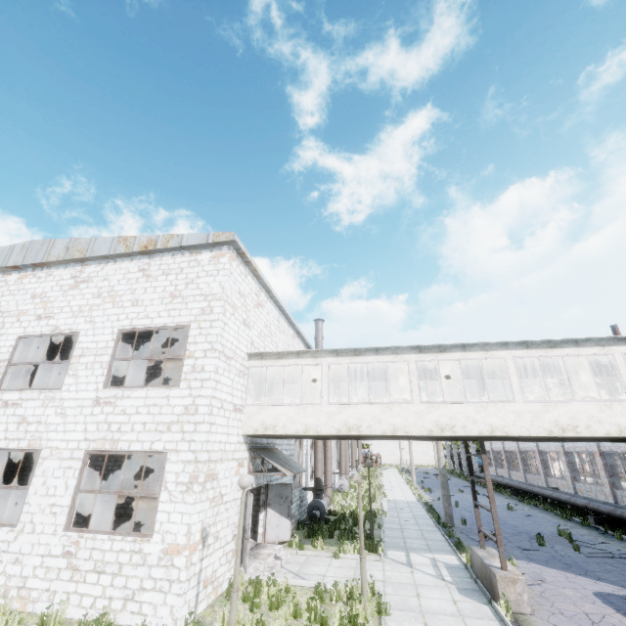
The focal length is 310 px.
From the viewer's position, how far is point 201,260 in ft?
38.5

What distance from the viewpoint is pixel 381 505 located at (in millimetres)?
24281

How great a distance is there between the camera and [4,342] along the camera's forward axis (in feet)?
39.7

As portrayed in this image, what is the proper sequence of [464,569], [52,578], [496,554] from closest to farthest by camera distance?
[52,578], [496,554], [464,569]

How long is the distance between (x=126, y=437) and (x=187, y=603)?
463 centimetres

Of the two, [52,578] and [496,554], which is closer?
[52,578]

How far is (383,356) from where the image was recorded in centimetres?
1160

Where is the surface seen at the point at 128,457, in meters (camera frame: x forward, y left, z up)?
(18.98, 11.18, -8.75)

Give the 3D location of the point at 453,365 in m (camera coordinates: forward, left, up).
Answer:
(14.31, -6.42, -2.39)

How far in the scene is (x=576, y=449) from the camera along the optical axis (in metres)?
23.3

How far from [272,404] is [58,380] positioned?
64.4 ft

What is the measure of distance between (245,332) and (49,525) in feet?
26.5

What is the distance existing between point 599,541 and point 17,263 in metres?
29.9

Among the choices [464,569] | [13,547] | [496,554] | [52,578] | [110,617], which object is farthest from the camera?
[464,569]

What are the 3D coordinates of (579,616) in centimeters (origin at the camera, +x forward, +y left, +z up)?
(841, -716, -816)

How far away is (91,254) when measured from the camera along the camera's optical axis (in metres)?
12.6

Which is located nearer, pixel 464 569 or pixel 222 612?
pixel 222 612

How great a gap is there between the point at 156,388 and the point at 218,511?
425 cm

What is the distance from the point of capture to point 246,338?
1259cm

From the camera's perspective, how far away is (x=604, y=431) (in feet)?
30.9

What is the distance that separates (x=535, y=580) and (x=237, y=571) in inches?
419

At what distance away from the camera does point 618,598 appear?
9.51 m

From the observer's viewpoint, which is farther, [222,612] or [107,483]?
[107,483]
